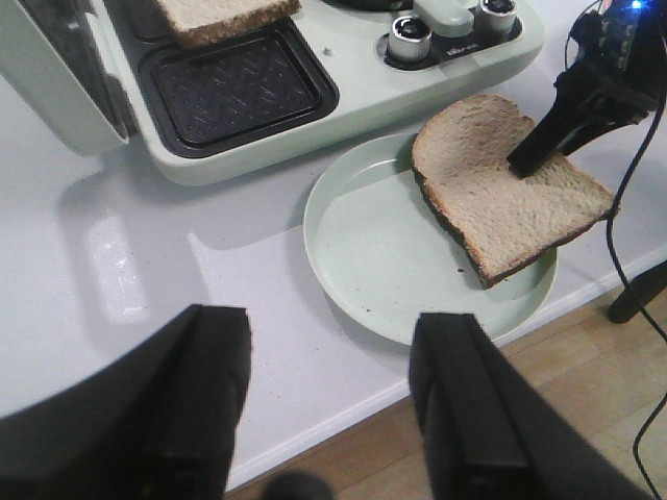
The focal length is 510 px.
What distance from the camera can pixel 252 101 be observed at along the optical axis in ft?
1.292

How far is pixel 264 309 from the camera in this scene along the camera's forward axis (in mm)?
359

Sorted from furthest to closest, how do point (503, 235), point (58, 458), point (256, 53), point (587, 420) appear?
1. point (587, 420)
2. point (256, 53)
3. point (503, 235)
4. point (58, 458)

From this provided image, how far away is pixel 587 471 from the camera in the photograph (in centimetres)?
6.8

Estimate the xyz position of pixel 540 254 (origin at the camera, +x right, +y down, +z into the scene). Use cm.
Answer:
(14.3, 1.9, 35.6)

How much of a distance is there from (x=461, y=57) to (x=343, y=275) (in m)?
0.205

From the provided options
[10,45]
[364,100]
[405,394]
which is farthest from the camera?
[364,100]

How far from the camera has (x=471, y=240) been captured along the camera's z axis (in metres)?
0.366

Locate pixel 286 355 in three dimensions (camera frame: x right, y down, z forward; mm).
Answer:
(-32, 86, 342)

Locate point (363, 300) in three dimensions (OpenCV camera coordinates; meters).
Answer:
(0.020, 0.052, 0.359)

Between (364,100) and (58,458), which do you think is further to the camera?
(364,100)

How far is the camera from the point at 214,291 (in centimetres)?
36.6

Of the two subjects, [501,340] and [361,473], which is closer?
[501,340]

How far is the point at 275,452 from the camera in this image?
0.311 meters

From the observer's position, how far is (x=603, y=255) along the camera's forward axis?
1.285 feet

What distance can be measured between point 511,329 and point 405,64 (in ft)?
0.720

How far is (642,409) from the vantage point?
1122 mm

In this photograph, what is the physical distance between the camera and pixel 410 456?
0.982 m

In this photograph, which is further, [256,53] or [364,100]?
[256,53]

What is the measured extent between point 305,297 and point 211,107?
161mm

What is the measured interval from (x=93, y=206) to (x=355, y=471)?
77.6 cm

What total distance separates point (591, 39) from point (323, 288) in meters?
0.229
